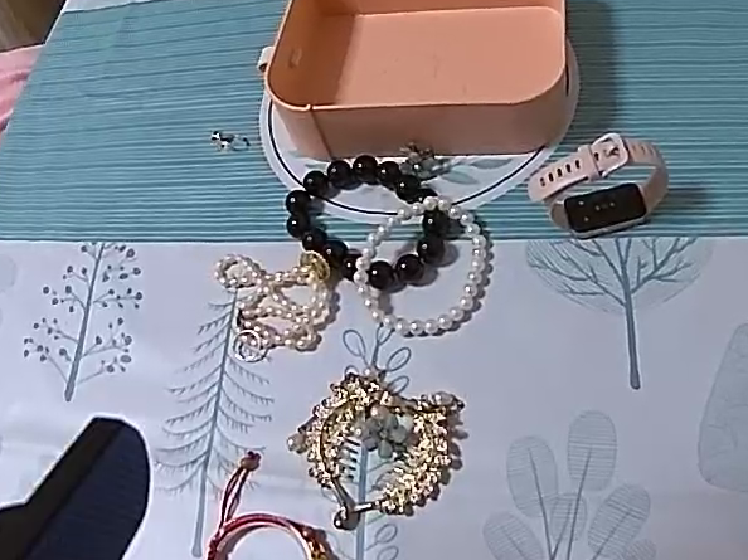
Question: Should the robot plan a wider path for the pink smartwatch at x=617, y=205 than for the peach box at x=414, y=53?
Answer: no

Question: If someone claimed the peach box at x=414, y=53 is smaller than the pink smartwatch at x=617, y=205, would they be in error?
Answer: yes

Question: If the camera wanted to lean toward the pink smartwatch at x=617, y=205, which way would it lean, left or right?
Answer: right

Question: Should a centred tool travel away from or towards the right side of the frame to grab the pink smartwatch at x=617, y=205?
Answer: towards

